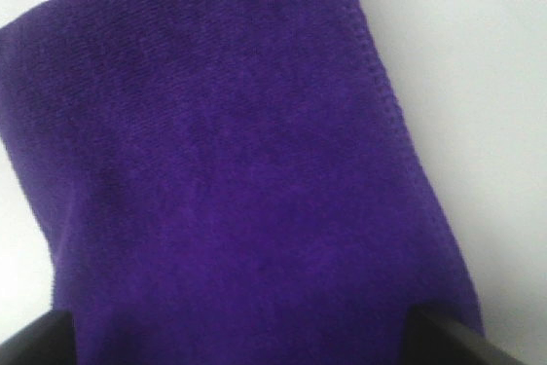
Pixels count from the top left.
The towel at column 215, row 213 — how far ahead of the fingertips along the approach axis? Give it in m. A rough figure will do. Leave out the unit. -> 0.02
